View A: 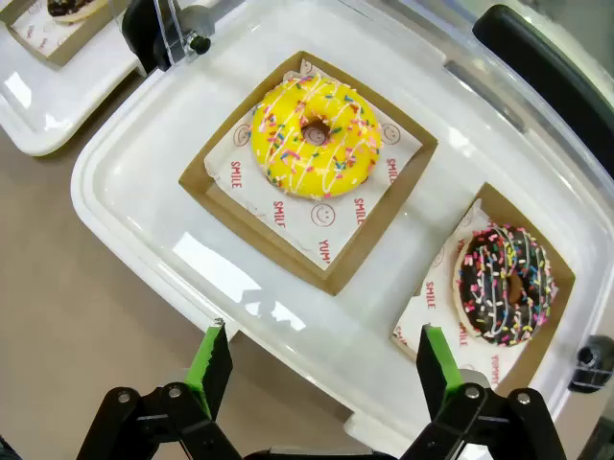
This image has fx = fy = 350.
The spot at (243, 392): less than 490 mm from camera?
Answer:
Yes
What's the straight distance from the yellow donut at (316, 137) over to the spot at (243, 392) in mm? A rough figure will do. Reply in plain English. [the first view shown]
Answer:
The yellow donut at (316, 137) and the spot at (243, 392) are 192 mm apart.
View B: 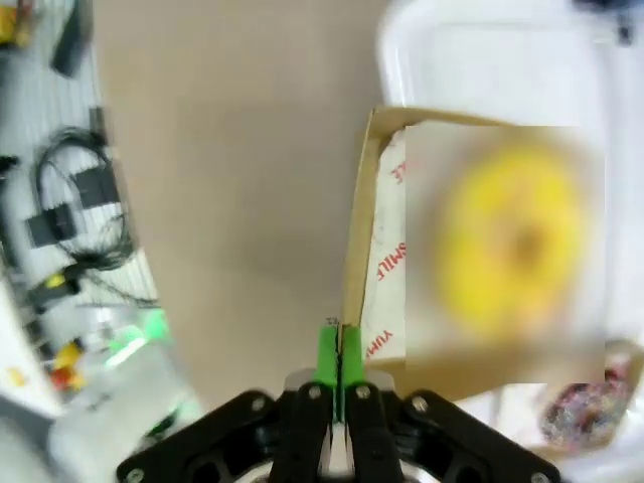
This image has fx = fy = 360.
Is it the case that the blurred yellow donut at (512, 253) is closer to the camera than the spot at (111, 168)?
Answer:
Yes
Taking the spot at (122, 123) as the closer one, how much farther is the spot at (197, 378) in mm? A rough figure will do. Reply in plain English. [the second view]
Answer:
How much farther the spot at (197, 378) is than the spot at (122, 123) from the camera: 88 mm.
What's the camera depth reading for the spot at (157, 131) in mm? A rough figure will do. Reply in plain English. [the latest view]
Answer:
In camera coordinates, the spot at (157, 131) has a depth of 266 mm.
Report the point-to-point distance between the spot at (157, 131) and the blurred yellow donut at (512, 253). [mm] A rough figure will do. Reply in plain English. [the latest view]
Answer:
Measured point to point, the spot at (157, 131) and the blurred yellow donut at (512, 253) are 278 mm apart.
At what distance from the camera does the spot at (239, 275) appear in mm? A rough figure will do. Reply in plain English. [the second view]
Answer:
From where the picture was taken, the spot at (239, 275) is about 299 mm away.
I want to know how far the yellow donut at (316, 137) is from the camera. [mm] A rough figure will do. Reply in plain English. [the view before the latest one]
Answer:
Seen from the camera, the yellow donut at (316, 137) lies at a depth of 241 mm.
